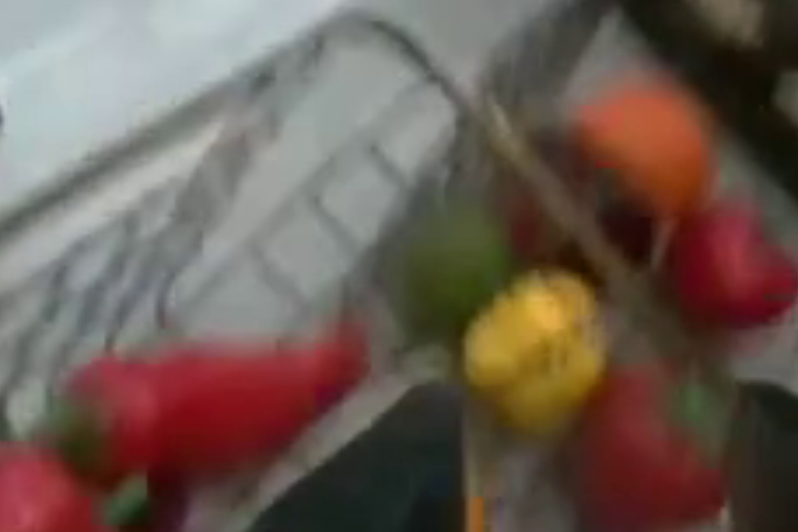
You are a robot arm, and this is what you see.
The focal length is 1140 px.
A grasp on the green fruit requires a jaw opening of about two inches.
By my estimate, the green fruit is seventeen inches from the camera.
